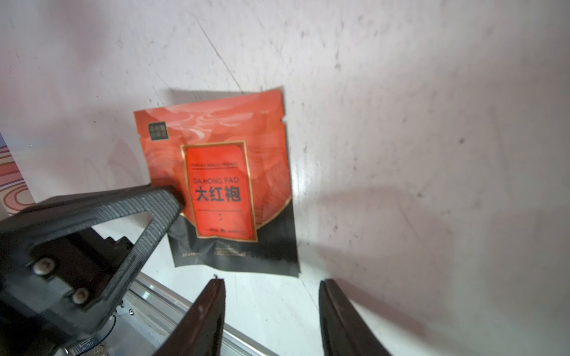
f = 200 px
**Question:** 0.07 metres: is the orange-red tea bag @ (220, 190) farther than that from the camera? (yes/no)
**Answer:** yes

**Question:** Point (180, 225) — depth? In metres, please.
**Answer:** 0.128

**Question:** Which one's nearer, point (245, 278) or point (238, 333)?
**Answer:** point (245, 278)

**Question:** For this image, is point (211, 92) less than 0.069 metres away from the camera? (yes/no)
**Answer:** no

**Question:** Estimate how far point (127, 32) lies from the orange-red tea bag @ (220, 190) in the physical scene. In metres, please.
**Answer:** 0.104

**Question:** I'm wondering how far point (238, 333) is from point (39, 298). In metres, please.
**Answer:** 0.126

